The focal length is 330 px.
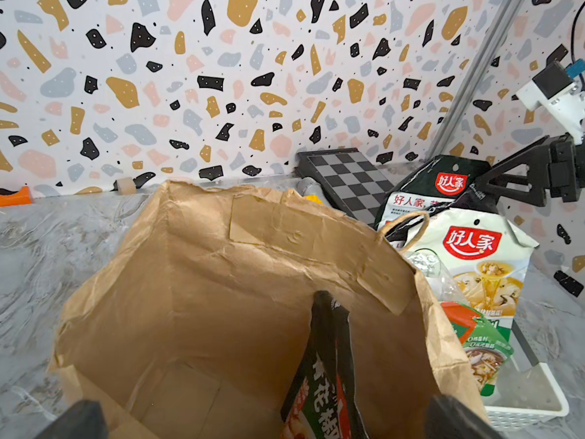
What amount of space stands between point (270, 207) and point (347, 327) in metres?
0.099

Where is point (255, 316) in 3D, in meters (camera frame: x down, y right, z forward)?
(0.089, -0.037, 0.321)

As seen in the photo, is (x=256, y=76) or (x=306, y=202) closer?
(x=306, y=202)

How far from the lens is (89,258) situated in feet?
1.708

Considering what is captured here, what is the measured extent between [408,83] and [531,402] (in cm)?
65.5

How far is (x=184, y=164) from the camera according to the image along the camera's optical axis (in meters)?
0.708

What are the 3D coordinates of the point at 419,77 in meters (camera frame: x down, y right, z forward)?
(-0.322, 0.304, 0.840)

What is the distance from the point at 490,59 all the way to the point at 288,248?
85.9 centimetres

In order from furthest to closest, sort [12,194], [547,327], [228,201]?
[547,327] → [12,194] → [228,201]

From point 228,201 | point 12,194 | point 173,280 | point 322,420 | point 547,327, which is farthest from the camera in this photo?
point 547,327

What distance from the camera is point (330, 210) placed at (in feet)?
0.837

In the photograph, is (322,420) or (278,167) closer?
(322,420)

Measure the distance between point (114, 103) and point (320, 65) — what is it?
41.4 cm

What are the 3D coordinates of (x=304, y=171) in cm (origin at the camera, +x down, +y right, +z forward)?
(-10.7, 2.6, 80.6)

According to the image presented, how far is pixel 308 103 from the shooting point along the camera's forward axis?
0.754 metres

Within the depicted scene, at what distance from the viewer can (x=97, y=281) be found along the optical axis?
0.584 ft

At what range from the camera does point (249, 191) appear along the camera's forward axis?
25.2 centimetres

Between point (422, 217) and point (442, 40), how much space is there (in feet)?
1.761

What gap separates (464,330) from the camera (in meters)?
0.437

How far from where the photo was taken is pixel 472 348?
1.465ft

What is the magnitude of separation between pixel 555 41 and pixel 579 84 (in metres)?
0.476

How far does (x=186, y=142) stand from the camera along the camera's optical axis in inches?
26.75

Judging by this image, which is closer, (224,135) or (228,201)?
(228,201)
